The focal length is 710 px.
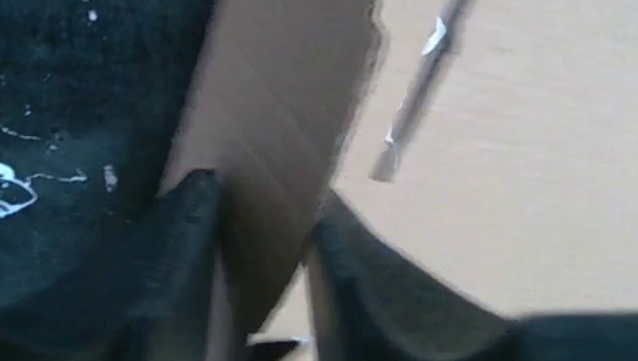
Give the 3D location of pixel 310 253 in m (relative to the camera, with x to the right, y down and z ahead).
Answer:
(-0.002, 0.012, 0.117)

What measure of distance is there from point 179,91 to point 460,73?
0.079m

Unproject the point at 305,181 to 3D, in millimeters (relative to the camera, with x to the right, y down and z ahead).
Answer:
(-2, 0, 120)

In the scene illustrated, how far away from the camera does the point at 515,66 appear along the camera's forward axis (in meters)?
0.207

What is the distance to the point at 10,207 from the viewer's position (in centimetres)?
17.6

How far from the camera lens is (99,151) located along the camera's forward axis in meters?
0.176

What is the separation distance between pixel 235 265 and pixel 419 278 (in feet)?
0.166

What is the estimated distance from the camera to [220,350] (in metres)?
0.132

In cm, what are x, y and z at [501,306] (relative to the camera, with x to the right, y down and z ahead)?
(6.4, 4.4, 26.3)

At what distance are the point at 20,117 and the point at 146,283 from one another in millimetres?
95

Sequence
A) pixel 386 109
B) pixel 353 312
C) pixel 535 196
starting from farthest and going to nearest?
pixel 535 196, pixel 386 109, pixel 353 312

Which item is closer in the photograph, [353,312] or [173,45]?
[353,312]

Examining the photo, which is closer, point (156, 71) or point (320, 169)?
point (320, 169)

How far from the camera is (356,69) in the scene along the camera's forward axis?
0.370 feet

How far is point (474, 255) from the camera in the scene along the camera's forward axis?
244 millimetres

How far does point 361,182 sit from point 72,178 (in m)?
0.081

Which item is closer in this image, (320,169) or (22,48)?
(320,169)

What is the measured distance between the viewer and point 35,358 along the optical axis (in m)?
0.042

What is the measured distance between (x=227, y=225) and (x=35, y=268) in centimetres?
7.7

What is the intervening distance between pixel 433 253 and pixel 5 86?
0.464 ft

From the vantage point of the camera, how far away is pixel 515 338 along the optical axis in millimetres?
37

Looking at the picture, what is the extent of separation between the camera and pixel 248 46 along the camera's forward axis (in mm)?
146

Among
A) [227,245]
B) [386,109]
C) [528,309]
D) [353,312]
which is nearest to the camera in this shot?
[353,312]
